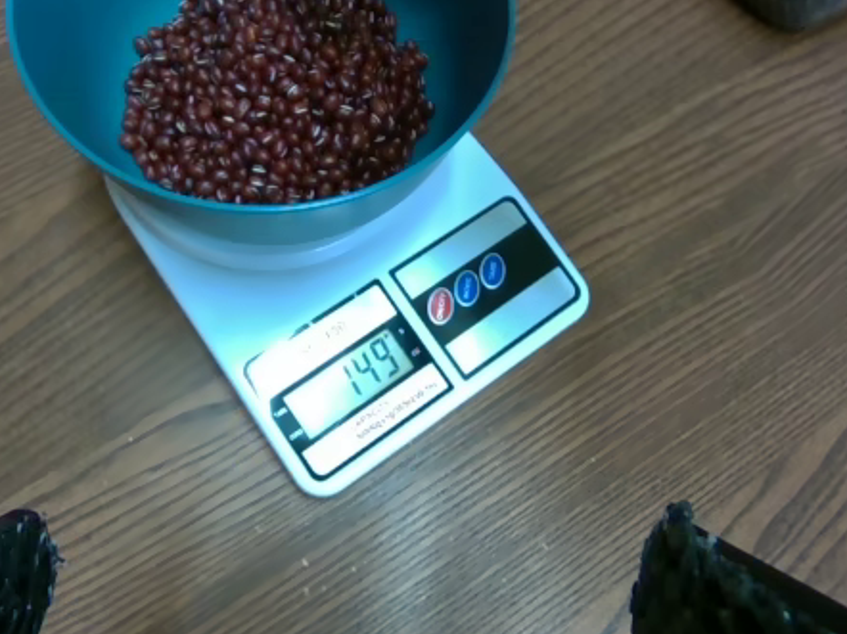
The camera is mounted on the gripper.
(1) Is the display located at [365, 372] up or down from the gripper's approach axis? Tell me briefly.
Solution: It's down in the gripper's frame.
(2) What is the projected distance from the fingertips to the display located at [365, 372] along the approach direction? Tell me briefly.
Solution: That'd be 14.9 centimetres.
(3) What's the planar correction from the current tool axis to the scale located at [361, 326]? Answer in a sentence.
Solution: The gripper should go 0.2 centimetres to the right and 4.0 centimetres down.
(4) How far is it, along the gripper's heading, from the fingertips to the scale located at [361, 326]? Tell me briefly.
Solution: That'd be 16.1 centimetres.
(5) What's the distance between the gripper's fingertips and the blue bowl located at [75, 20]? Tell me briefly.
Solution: Close to 22.2 centimetres.
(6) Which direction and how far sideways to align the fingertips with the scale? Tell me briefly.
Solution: Maybe 0.2 centimetres to the right.
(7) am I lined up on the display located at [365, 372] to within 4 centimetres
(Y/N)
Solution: N
